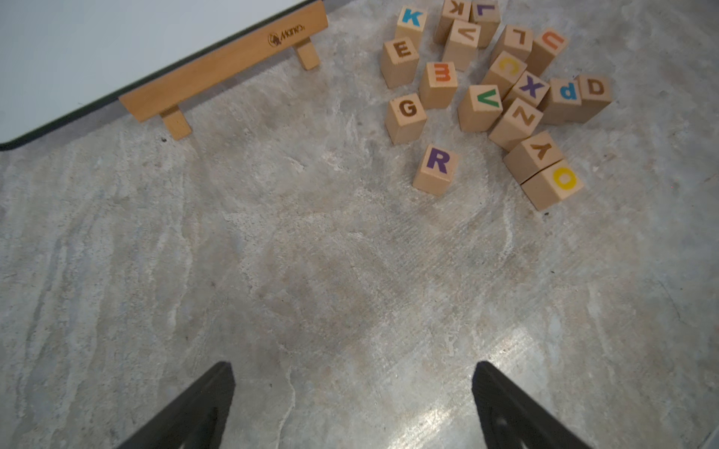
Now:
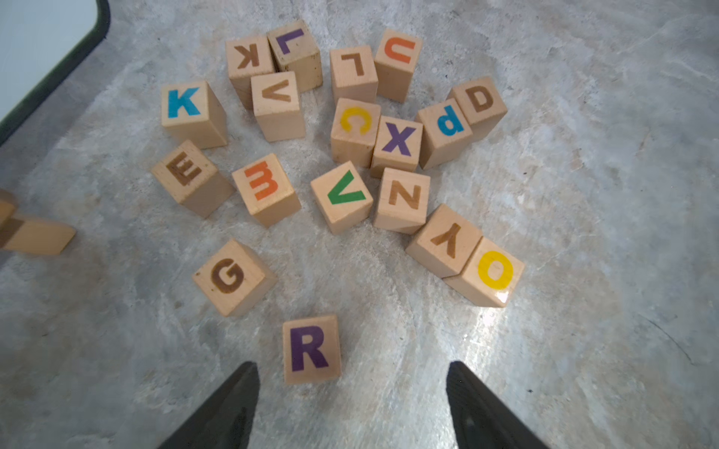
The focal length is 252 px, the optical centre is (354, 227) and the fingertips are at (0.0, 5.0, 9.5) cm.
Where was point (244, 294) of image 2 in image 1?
[414, 120]
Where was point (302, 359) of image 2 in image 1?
[434, 163]
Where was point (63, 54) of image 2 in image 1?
out of view
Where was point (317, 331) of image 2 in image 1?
[446, 155]
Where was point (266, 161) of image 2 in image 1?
[448, 64]
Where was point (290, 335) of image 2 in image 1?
[431, 150]
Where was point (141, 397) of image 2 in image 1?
[325, 156]
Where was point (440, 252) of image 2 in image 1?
[533, 153]
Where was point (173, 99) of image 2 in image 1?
[407, 13]
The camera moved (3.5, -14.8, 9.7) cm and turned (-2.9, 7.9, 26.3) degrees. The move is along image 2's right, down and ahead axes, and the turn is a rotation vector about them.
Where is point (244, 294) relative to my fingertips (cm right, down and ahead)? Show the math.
In image 1: (414, 120)
Lens distortion: small, but non-square pixels can throw off triangulation
Depth ≈ 13.9 cm
Right of the camera ≈ -6.1 cm
Down from the camera ≈ 3.5 cm
Offset = (right, down, depth) - fingertips = (-6.1, 3.5, 13.9) - (0.0, 5.0, 9.5) = (-6.1, -1.5, 4.4) cm
Between the fingers? no
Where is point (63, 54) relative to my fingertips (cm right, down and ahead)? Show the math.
In image 1: out of view, so can't triangulate
Depth ≈ 14.0 cm
Right of the camera ≈ -16.2 cm
Down from the camera ≈ -9.0 cm
Offset = (right, down, depth) - fingertips = (-16.2, -9.0, 14.0) - (0.0, 5.0, 9.5) = (-16.2, -14.0, 4.5) cm
Between the fingers? no
